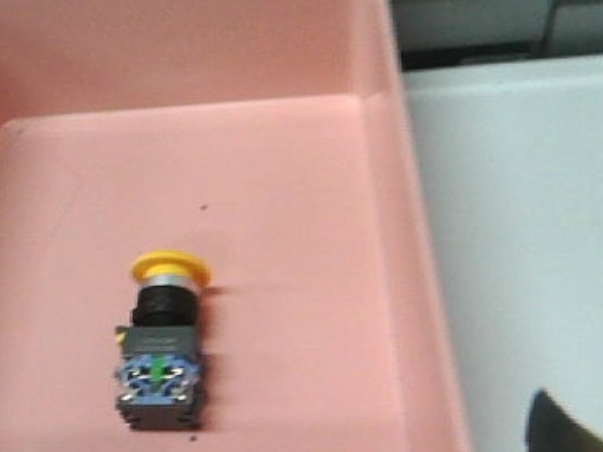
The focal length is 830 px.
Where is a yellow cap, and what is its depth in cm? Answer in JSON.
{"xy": [162, 262], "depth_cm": 38.2}
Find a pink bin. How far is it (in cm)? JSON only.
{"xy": [76, 116], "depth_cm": 49.3}
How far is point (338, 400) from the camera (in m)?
0.367
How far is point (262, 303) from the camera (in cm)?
40.3
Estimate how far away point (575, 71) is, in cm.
47.5
